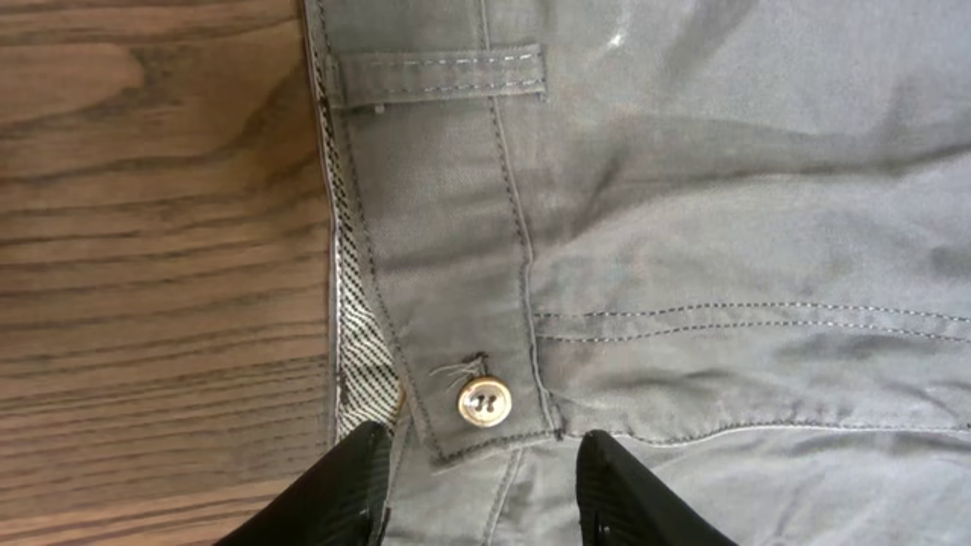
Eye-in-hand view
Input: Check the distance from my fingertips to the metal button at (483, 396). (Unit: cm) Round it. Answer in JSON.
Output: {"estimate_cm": 5}
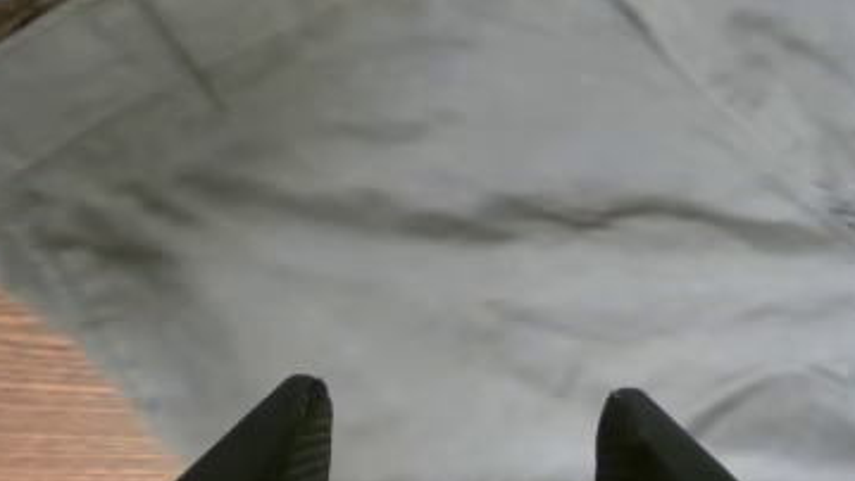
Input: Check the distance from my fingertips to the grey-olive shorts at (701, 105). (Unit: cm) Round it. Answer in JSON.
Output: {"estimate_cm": 20}
